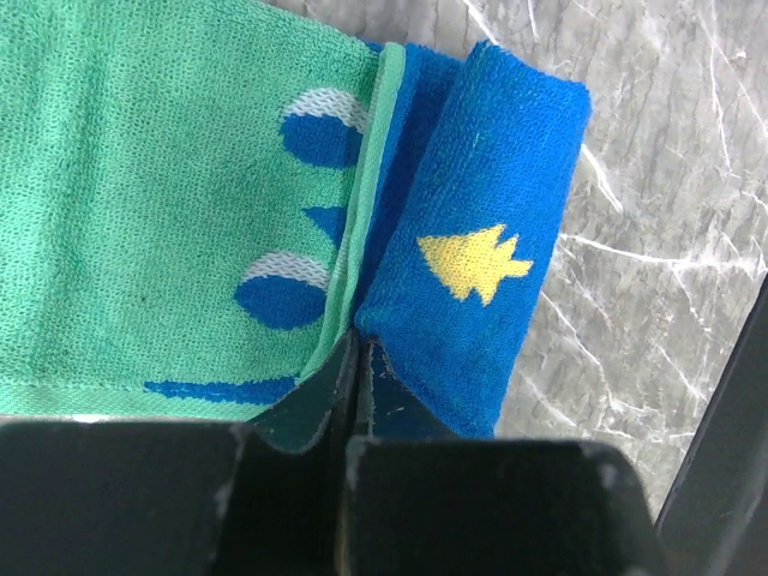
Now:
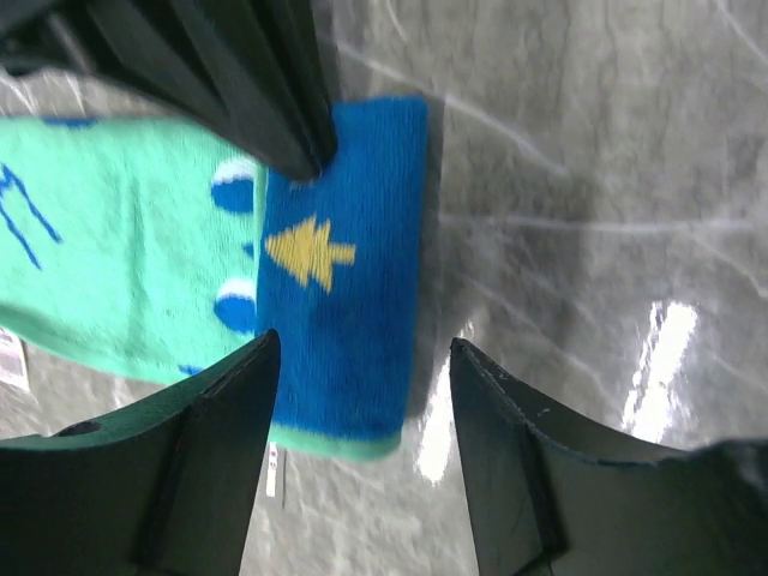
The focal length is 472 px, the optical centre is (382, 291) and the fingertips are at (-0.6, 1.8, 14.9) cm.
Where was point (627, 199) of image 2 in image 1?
[648, 237]
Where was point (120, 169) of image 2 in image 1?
[62, 30]
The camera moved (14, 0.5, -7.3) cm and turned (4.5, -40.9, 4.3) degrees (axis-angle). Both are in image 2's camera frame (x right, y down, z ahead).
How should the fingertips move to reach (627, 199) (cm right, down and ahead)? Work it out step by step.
Same point in image 1: (648, 237)
Lens distortion: small
Corrected for the turn = (648, 237) rotated by (-4.5, 40.9, -4.3) degrees = (1659, 147)
Disparity in x = 1659 - 627 = 1032 px
Pixels from centre = 1659 - 382 = 1277 px
Depth = (focal length × move right - pixels from centre × move ahead) / disparity = (472 × 14 - 1277 × (-7.3)) / 1032 = (6608 - (-9322.1)) / 1032 = 15930.1 / 1032 = 15.4 cm
Right of the camera = (x - centre x) × depth / focal length = (627 - 382) × 15.4 / 472 = 8.0 cm
Down from the camera = (y - centre y) × depth / focal length = (199 - 291) × 15.4 / 472 = -3.0 cm
From the fingertips = (right, down, depth) - fingertips = (8.0, -3.0, 15.4) - (-0.6, 1.8, 14.9) = (8.6, -4.8, 0.5) cm
Between the fingers? no
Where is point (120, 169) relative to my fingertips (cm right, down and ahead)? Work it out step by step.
Same point in image 1: (62, 30)
Lens distortion: small
Corrected for the turn = (62, 30) rotated by (-4.5, 40.9, -4.3) degrees = (428, 125)
Disparity in x = 428 - 120 = 308 px
Pixels from centre = 428 - 382 = 46 px
Depth = (focal length × move right - pixels from centre × move ahead) / disparity = (472 × 14 - 46 × (-7.3)) / 308 = (6608 - (-335.8)) / 308 = 6943.8 / 308 = 22.5 cm
Right of the camera ≈ -12.6 cm
Down from the camera ≈ -5.9 cm
From the fingertips = (right, down, depth) - fingertips = (-12.6, -5.9, 22.5) - (-0.6, 1.8, 14.9) = (-12.0, -7.7, 7.6) cm
Between the fingers? no
